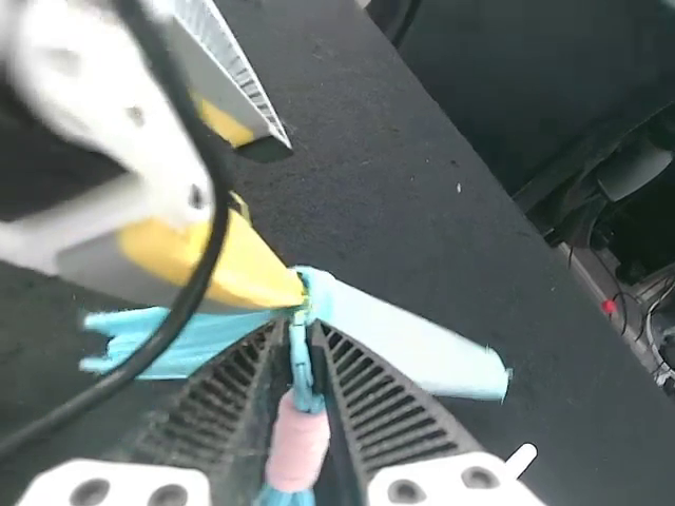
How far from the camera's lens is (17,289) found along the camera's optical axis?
0.919 ft

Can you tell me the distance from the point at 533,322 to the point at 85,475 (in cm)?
41.1

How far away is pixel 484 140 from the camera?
0.673 metres

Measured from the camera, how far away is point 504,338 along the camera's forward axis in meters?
0.404

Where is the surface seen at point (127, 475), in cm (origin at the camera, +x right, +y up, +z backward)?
(-3.0, -3.4, -7.1)

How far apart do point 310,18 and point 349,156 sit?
18.6 centimetres

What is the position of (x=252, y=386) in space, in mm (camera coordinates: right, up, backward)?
(-17, -29, -100)

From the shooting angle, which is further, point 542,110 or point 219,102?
point 542,110

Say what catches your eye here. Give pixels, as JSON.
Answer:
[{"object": "zip cord", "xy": [304, 391]}]

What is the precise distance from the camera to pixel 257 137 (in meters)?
0.187

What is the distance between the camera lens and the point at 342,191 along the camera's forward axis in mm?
426

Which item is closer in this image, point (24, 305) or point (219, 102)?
point (219, 102)

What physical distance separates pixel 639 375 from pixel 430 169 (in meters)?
0.265

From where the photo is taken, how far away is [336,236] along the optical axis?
401 mm

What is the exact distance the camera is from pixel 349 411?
0.304 feet

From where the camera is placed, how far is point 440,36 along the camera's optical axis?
0.643 metres

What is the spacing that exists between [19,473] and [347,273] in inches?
9.58

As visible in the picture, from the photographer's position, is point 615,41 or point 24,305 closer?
point 24,305
